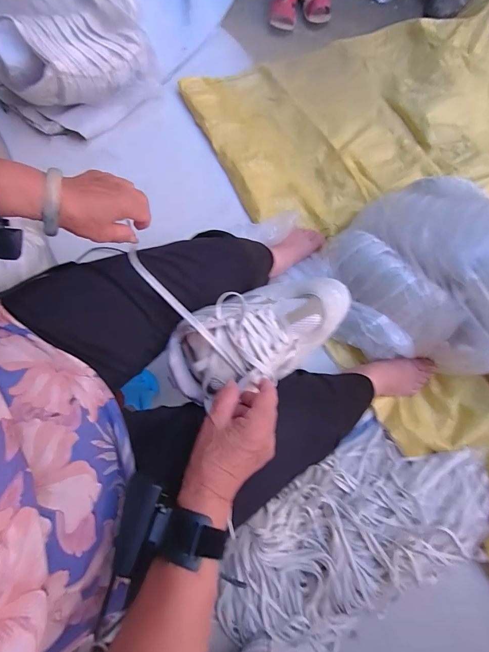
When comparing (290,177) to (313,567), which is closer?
(313,567)

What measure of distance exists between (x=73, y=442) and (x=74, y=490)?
0.037 meters

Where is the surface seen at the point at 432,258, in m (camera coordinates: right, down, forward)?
(0.390, -0.146, 0.692)

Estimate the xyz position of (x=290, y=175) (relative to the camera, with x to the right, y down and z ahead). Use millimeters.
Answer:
(128, -422, 893)

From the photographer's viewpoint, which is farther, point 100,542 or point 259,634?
point 259,634

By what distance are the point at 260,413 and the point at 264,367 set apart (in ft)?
0.264

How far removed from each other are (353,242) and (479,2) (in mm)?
1030

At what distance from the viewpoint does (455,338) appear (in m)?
0.702

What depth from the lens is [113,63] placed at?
80.2cm

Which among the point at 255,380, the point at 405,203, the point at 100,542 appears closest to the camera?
the point at 100,542

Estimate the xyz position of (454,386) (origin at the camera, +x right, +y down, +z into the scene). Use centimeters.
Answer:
(48.9, 13.2, 81.1)

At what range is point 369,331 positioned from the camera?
717mm

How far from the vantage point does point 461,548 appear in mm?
692

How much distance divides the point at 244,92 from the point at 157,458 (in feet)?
3.231

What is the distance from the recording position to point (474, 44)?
0.979 metres

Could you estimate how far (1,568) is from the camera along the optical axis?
0.670 ft

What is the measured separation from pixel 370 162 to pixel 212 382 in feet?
2.665

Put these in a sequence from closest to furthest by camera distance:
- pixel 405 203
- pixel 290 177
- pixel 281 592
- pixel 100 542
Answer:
pixel 100 542 < pixel 281 592 < pixel 405 203 < pixel 290 177

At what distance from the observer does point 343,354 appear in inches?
31.80

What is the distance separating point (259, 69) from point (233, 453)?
1094 millimetres

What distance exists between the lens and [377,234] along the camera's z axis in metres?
0.746

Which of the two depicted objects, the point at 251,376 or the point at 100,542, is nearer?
the point at 100,542

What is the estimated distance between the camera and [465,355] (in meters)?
0.688
